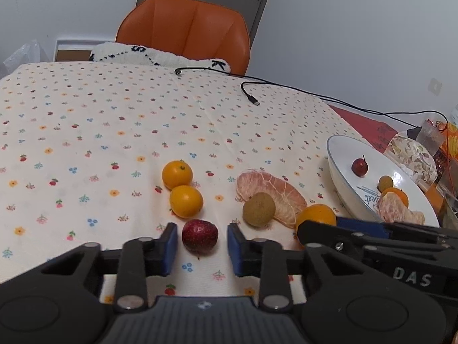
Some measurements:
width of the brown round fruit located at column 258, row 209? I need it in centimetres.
Maybe 2.9cm.

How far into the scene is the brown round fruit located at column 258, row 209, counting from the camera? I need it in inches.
Its depth is about 7.5in.

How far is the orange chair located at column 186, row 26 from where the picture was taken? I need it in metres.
Around 0.814m.

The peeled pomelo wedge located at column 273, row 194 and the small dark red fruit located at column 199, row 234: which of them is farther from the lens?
The peeled pomelo wedge is the farther one.

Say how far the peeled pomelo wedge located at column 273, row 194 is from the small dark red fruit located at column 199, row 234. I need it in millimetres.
Roughly 93mm.

